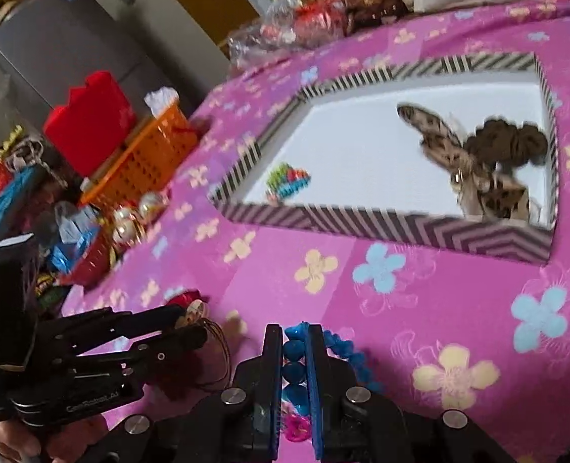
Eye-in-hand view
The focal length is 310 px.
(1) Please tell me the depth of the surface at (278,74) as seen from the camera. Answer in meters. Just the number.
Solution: 0.734
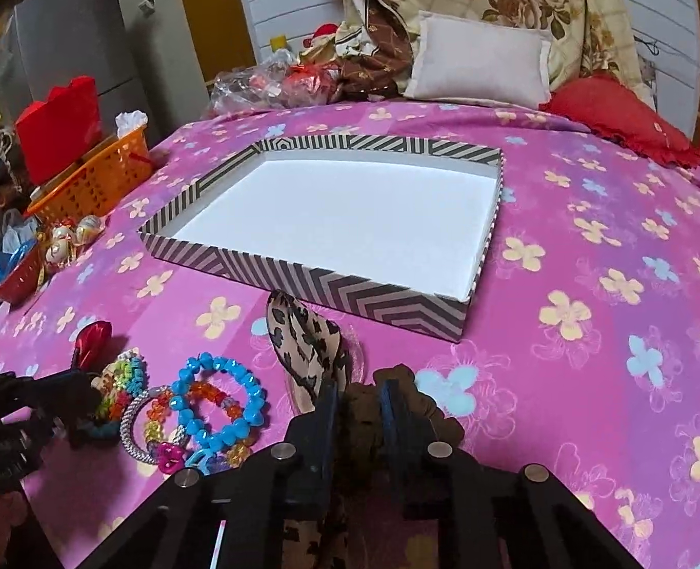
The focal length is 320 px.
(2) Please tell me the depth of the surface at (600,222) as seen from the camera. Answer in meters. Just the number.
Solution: 0.239
